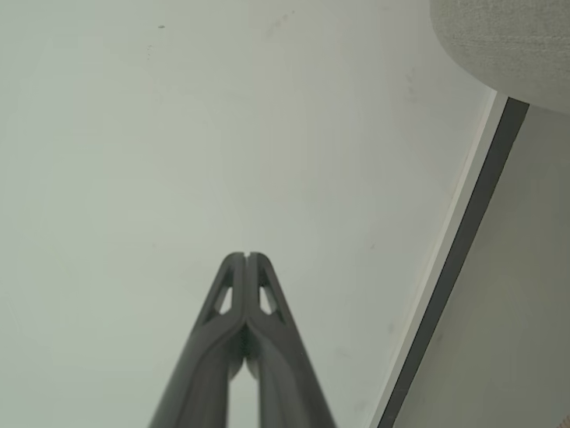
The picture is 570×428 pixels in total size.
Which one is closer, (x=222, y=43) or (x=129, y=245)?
(x=222, y=43)

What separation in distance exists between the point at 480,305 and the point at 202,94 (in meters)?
0.64

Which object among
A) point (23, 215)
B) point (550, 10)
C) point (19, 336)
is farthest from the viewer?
point (19, 336)

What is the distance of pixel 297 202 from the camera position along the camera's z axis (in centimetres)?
67.7

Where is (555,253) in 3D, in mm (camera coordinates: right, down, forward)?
(408, 61, 596)

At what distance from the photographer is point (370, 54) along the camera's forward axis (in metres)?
0.60

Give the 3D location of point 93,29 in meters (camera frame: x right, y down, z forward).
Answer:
(-0.275, -0.266, 0.534)

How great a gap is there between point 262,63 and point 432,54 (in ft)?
0.85

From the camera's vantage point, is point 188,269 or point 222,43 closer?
point 222,43

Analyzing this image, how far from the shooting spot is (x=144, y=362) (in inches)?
30.96

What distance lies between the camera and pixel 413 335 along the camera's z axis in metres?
0.82

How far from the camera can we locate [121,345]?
76.2 cm

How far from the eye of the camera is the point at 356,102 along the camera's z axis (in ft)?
2.04

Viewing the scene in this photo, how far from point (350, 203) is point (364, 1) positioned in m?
0.31

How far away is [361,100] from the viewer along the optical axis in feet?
2.04

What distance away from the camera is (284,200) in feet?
2.21

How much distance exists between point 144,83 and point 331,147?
31.2 centimetres

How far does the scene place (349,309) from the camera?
0.79m

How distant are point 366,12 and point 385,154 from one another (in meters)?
0.22

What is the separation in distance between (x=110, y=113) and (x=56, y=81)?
88mm

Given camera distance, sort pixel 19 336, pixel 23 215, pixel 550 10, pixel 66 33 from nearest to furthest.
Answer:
pixel 550 10 → pixel 66 33 → pixel 23 215 → pixel 19 336

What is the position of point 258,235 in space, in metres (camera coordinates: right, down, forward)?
(-0.050, 0.039, 0.694)

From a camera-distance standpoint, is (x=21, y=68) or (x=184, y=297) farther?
(x=184, y=297)
